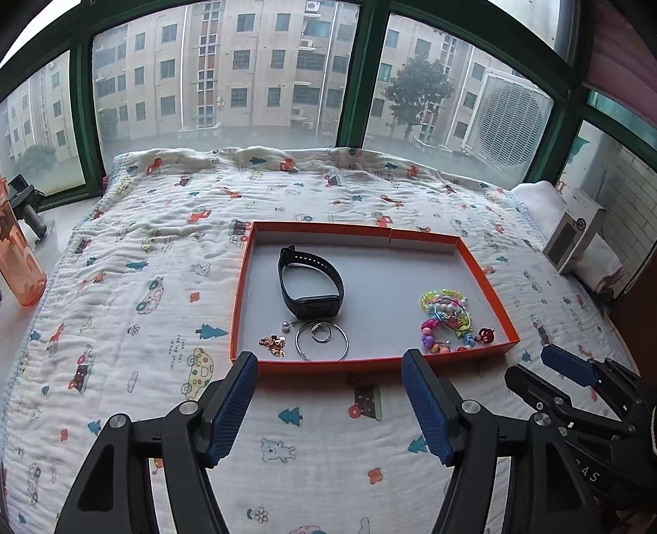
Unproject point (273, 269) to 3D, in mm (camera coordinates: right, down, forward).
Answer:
(-64, 3, 307)

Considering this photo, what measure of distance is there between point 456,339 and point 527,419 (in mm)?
132

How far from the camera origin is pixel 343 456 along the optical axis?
0.168 metres

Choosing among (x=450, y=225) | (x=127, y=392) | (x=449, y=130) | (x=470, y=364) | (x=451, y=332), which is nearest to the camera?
(x=127, y=392)

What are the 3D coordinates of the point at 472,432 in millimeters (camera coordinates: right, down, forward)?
(42, 47, 58)

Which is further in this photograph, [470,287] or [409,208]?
[409,208]

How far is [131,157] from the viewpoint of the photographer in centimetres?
40.8

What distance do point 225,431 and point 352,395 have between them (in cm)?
16.2

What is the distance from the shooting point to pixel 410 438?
18.2cm

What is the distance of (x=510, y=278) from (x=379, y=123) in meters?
0.411

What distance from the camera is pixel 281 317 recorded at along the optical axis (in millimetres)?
259

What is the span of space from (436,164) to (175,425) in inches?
27.79

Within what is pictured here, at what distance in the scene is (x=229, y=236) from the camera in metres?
0.340

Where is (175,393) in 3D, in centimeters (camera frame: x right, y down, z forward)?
(-13.3, 10.7, 18.2)

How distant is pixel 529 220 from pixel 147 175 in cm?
88.6

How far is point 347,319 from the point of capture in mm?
268

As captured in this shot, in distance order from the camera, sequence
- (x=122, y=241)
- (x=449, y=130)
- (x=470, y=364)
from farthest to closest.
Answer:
(x=449, y=130)
(x=122, y=241)
(x=470, y=364)

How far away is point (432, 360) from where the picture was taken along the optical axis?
0.222 m

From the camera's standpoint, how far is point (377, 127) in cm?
52.2

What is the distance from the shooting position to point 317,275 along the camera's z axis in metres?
0.310

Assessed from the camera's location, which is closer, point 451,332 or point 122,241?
point 451,332

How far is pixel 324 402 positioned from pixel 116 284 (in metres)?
0.282

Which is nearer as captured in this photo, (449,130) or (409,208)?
(409,208)
